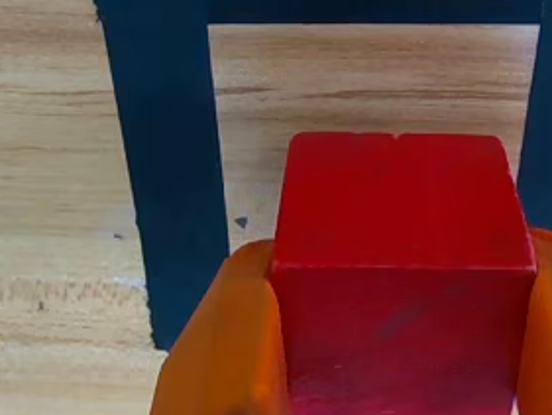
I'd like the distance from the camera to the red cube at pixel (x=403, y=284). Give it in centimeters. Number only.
11.4

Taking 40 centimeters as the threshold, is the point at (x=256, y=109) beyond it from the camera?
no

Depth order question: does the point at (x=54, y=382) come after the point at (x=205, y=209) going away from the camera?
yes

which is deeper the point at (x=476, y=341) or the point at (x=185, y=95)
point at (x=185, y=95)

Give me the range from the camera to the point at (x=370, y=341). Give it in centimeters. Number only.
12.1

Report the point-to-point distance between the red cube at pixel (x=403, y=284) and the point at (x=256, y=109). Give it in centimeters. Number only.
5.7

